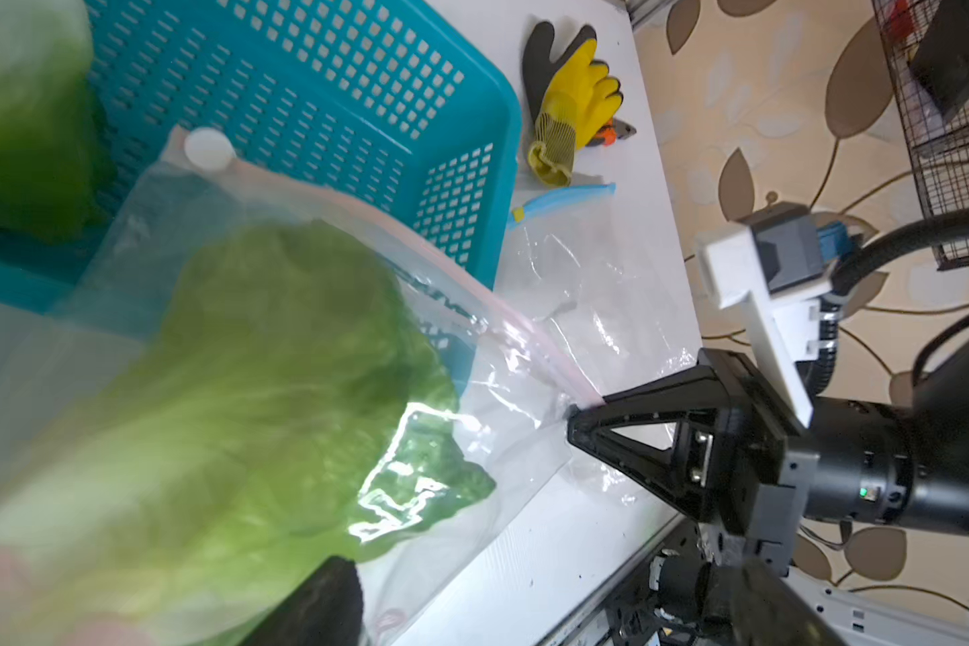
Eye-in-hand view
sideways + vertical offset from gripper axis to the teal basket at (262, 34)
Give it in cm. Answer: left by 20.7 centimeters, up by 11.8 centimeters
Find the depth of the teal basket. Give it in cm. Answer: 32.8 centimeters
